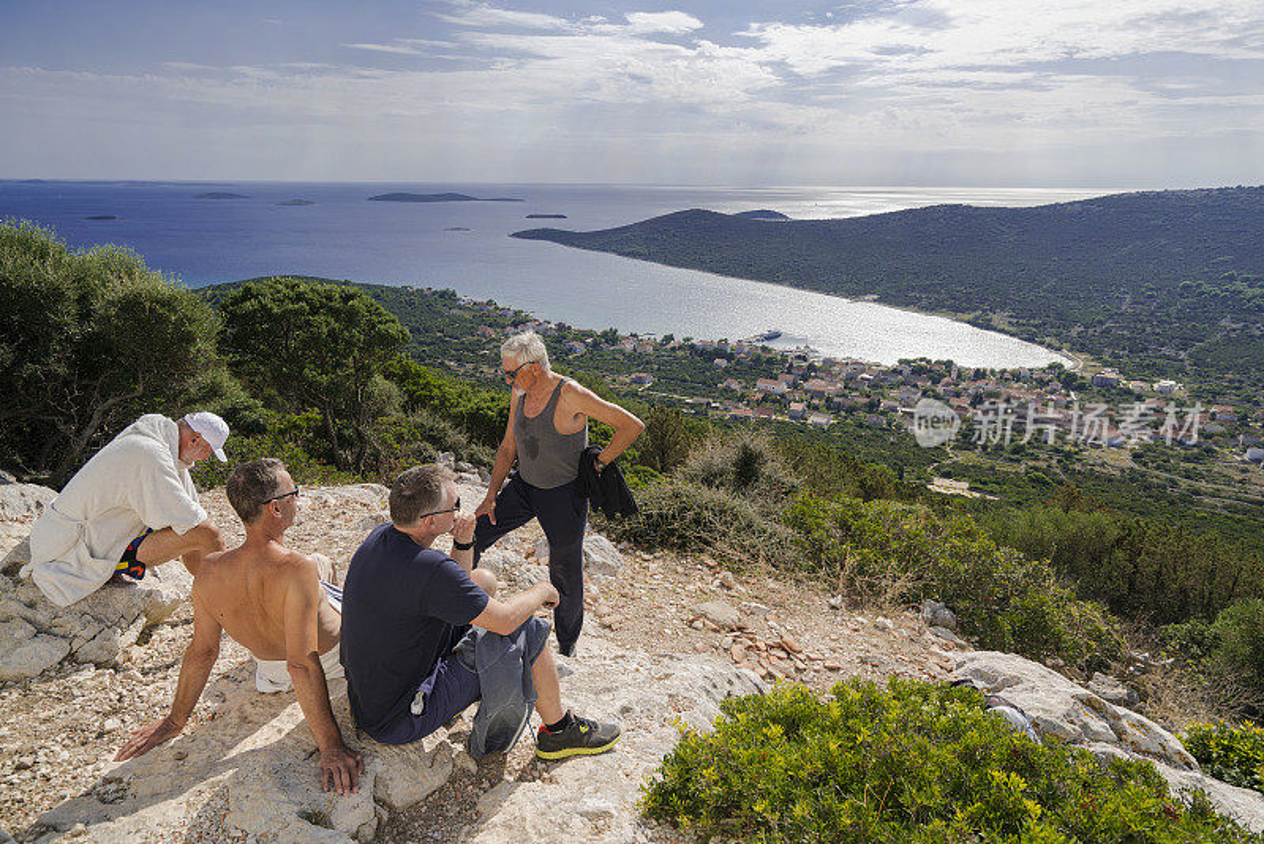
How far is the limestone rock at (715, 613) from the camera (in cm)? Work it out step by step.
Edges: (699, 603), (742, 626)
Actual size ≈ 39.0 cm
Size in the image = sqrt((742 - 699)^2 + (626 - 603)^2) = 49 px
Focal length ≈ 630 px
Depth = focal length * actual size / size in the image = 630 * 39.0 / 49 = 501.4 cm
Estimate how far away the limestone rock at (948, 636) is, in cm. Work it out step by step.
Edges: (932, 626), (965, 649)
Actual size ≈ 35.2 cm
Size in the image = sqrt((965 - 932)^2 + (649 - 626)^2) = 40 px
Depth = focal length * actual size / size in the image = 630 * 35.2 / 40 = 554.4 cm
